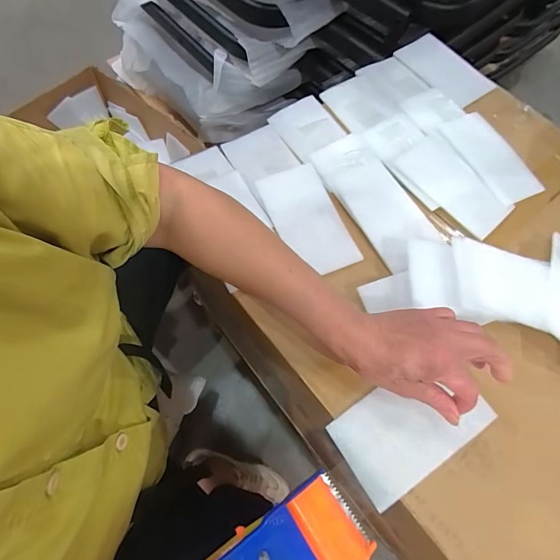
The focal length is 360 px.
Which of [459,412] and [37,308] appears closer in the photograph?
[37,308]

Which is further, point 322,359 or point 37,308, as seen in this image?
point 322,359

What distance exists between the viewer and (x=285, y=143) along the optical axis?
47.6 centimetres

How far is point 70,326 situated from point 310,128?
1.290ft

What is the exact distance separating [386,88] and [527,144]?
0.22 metres

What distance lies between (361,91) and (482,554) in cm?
55.2

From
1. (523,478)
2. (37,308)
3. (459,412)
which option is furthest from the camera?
(523,478)

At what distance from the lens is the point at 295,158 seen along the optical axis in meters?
0.47

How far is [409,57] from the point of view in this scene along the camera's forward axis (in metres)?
0.58

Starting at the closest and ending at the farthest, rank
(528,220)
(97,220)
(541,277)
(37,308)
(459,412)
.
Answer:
(37,308) → (97,220) → (459,412) → (541,277) → (528,220)

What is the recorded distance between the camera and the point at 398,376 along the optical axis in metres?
0.28

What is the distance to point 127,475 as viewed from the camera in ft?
0.97

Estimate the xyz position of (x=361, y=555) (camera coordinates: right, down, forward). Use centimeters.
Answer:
(5.3, 18.1, 25.1)

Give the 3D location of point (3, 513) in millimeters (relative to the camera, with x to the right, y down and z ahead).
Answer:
(-142, 119, 183)

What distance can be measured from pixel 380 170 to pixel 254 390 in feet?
2.01

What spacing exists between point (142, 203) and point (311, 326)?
0.532 ft

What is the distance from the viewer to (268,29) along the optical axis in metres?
0.66

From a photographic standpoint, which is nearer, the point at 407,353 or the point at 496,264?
the point at 407,353

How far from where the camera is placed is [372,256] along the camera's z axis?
1.370 feet

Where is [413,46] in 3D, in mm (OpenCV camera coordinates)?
(219, -385, 585)

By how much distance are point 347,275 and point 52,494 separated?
31.6cm

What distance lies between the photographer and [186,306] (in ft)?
3.10

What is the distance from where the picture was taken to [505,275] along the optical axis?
1.242ft
